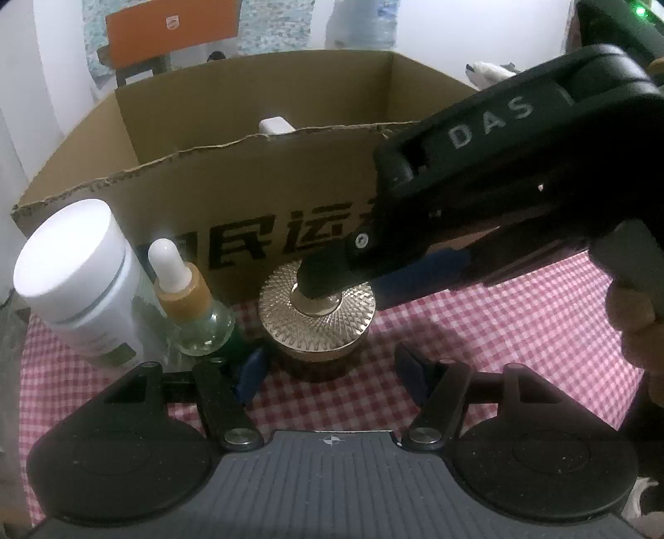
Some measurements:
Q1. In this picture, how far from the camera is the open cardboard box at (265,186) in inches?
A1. about 5.1 inches

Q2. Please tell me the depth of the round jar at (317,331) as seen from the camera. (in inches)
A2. about 5.3 inches

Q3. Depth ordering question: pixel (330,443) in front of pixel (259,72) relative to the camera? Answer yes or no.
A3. yes

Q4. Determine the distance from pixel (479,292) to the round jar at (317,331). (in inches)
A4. about 5.2 inches

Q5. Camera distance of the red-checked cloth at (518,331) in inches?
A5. about 7.2 inches

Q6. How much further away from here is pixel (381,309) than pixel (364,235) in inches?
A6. about 2.3 inches

